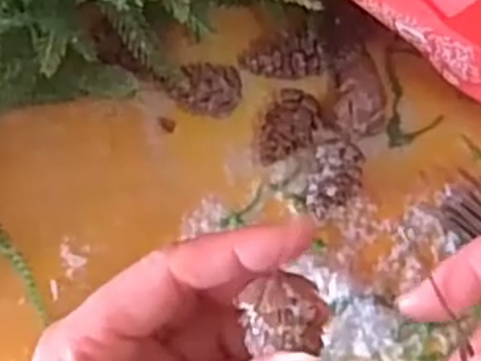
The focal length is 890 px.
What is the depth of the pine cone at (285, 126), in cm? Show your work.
Edges: (285, 87), (285, 160)
Physical size ≈ 3.1 cm
Apparent size = 160 - 87 = 73 px
Depth = focal length * physical size / apparent size = 890 * 3.1 / 73 = 37.8 cm
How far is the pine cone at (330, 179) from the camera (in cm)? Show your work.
Edges: (346, 139), (321, 219)
Physical size ≈ 3.5 cm
Apparent size = sqrt((346 - 321)^2 + (219 - 139)^2) = 84 px
Depth = focal length * physical size / apparent size = 890 * 3.5 / 84 = 37.1 cm
